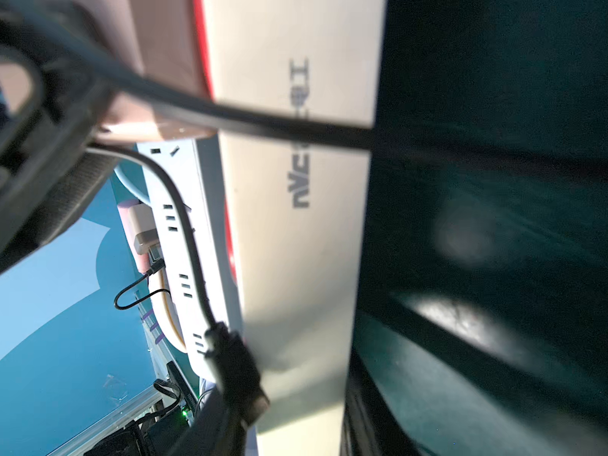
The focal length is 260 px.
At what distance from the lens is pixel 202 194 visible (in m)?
0.128

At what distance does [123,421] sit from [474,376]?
3.176ft

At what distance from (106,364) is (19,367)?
16.5 centimetres

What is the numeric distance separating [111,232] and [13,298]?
0.635 ft

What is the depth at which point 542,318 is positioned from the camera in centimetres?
6.6

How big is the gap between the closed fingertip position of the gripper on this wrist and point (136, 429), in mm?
441

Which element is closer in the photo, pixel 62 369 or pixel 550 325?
pixel 550 325

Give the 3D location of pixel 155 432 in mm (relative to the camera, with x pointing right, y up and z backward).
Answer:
(-221, -280, -378)

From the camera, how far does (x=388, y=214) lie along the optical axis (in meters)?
0.085

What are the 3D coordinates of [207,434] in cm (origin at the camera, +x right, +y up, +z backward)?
(-2.4, -4.8, -6.5)

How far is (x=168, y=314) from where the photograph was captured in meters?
0.312

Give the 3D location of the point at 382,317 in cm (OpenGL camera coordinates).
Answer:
(2.9, -3.1, -9.8)

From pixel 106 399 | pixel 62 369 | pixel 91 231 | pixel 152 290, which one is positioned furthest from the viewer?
pixel 106 399

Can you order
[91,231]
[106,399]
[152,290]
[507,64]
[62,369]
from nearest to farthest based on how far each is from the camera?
[507,64]
[152,290]
[91,231]
[62,369]
[106,399]

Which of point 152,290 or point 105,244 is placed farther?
point 105,244

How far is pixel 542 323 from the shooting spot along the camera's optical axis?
67 millimetres

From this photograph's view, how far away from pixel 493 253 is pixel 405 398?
64 millimetres

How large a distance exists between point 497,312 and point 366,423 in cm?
4.5

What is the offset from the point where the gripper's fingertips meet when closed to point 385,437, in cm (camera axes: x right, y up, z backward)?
(2.0, -0.2, 3.0)

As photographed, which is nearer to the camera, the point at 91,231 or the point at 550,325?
the point at 550,325

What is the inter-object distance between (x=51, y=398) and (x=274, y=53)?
90.6 cm

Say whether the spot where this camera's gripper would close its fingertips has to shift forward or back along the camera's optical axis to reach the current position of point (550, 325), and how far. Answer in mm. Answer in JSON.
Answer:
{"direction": "back", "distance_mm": 31}

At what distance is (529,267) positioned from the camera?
65 millimetres

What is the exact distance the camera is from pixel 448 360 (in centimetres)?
8.6

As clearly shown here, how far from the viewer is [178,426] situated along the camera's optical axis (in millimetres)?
394

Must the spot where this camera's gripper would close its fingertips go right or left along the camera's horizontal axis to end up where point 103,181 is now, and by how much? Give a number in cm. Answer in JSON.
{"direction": "left", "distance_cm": 5.7}

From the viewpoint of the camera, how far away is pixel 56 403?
606mm
